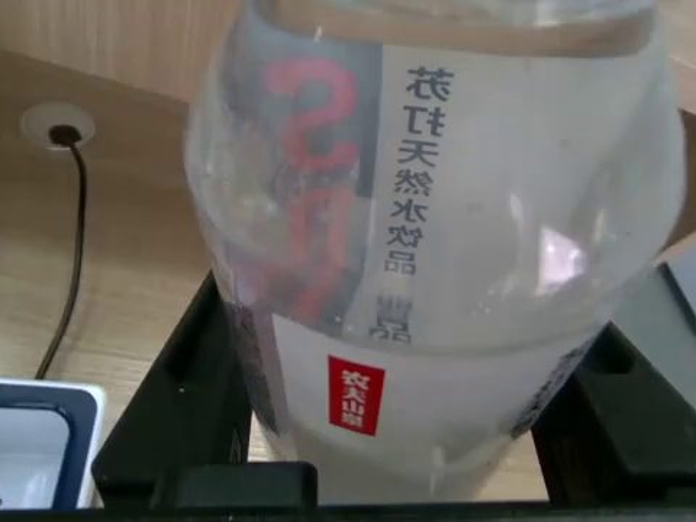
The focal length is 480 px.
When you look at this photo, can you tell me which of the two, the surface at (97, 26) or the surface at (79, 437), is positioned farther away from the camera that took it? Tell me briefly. Farther: the surface at (97, 26)
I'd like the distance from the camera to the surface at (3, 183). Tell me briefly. 0.352m, roughly.
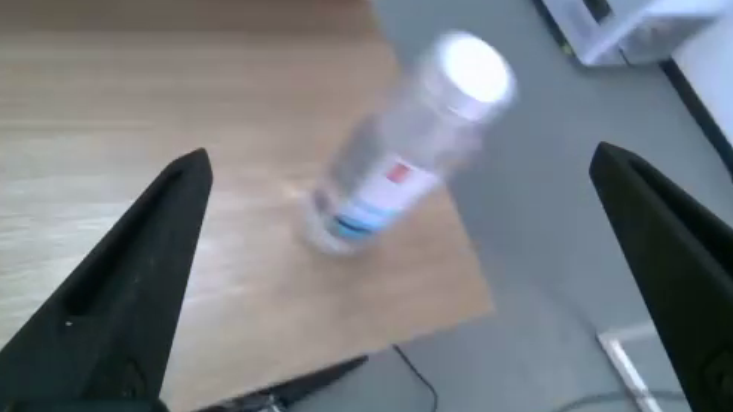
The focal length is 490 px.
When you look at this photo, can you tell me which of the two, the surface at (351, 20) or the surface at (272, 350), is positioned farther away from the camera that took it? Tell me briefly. Farther: the surface at (351, 20)
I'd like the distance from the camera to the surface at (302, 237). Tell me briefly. 0.357m, roughly.
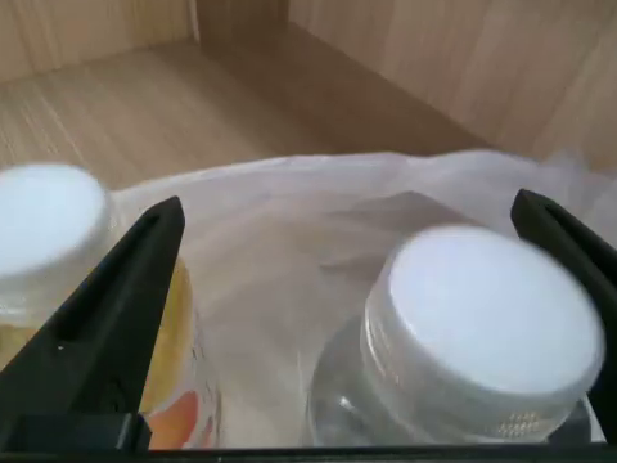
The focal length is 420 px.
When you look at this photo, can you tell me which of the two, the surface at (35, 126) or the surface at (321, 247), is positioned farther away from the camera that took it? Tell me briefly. Farther: the surface at (35, 126)
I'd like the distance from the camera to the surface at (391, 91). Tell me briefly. 0.468m, roughly.
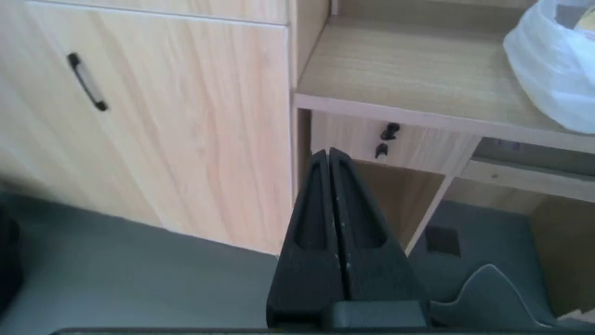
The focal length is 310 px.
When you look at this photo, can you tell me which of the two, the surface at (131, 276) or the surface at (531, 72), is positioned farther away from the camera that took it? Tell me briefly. Farther: the surface at (131, 276)
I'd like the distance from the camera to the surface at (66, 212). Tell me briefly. 1.035m, roughly.
